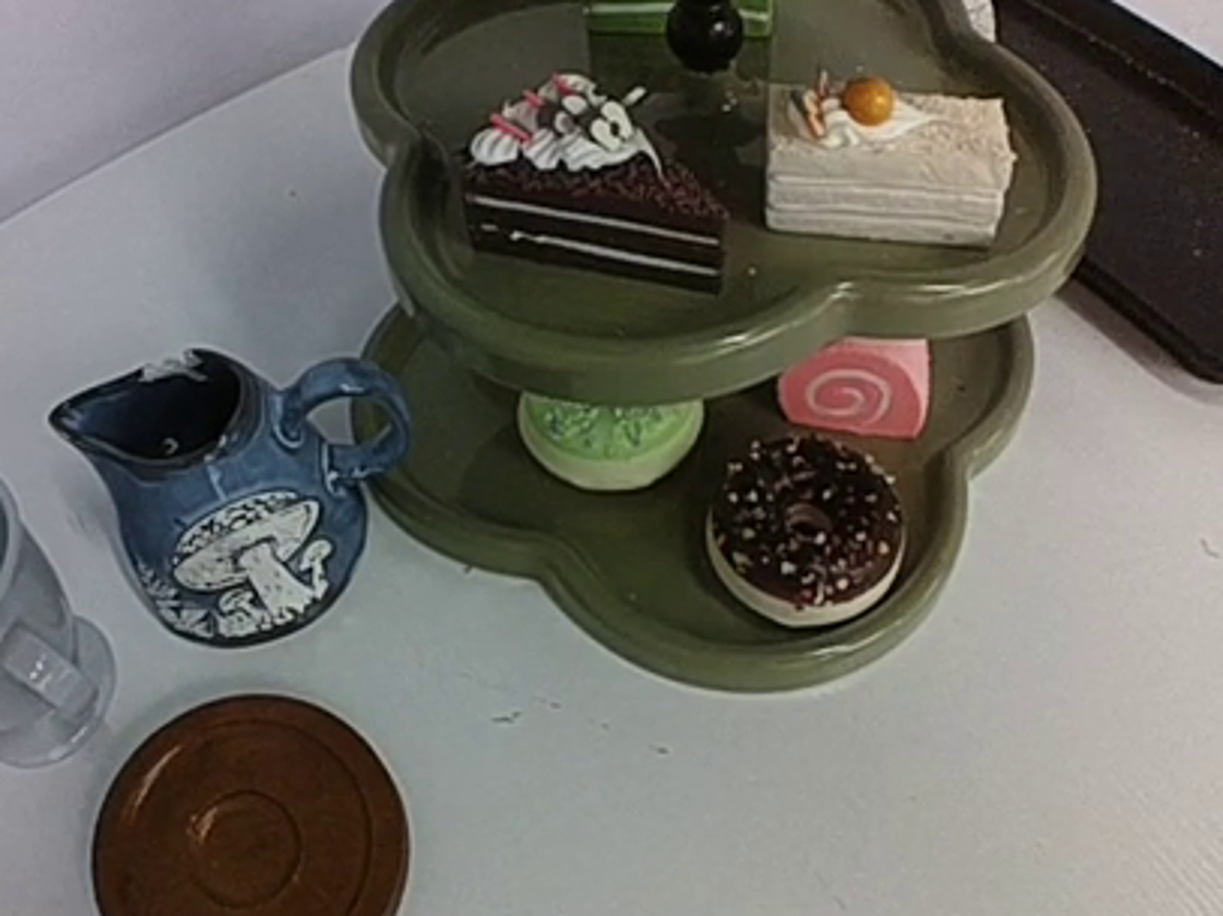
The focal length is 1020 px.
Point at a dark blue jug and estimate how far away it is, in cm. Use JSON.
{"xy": [229, 494], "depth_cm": 32.5}
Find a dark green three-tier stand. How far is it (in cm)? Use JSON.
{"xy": [719, 644], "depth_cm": 33.1}
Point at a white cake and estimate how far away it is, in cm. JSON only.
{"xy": [887, 151], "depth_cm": 23.6}
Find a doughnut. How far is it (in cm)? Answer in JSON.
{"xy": [803, 524], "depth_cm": 32.9}
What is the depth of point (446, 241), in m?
0.27
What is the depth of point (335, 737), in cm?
33.6
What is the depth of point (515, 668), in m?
0.35
